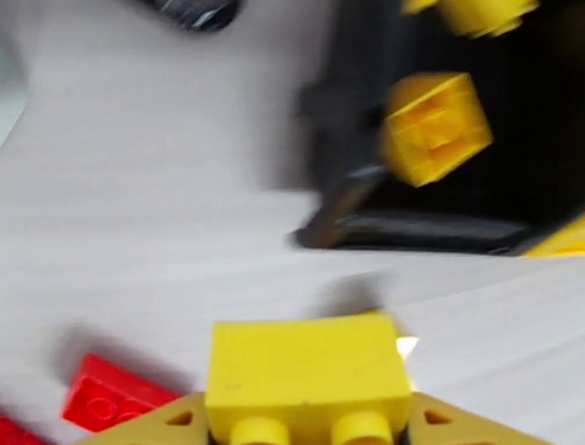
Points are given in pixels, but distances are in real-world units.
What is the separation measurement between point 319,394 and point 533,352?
0.946ft

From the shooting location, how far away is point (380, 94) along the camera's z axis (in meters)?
0.136

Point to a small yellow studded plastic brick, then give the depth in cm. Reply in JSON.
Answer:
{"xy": [301, 374], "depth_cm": 7.4}

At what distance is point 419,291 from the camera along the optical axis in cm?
25.5

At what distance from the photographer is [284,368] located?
0.244ft

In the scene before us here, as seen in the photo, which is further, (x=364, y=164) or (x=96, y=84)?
(x=96, y=84)

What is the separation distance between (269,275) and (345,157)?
3.68 inches

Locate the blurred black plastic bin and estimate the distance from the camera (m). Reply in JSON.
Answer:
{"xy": [418, 234], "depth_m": 0.195}

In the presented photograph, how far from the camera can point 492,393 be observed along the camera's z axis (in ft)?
0.978

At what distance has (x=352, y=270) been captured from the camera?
0.239 m

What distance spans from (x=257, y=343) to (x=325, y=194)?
0.097 m

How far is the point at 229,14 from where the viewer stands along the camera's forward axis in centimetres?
18.5

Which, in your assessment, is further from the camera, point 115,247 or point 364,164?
point 115,247

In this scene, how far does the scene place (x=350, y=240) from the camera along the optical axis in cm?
19.2

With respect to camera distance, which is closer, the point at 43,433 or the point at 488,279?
the point at 43,433

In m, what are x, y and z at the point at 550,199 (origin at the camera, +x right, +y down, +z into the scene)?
(0.116, -0.009, 0.198)

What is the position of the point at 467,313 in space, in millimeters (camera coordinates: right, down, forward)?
(101, 54, 270)

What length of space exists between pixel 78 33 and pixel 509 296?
271 millimetres

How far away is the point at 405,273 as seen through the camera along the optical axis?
0.816 ft
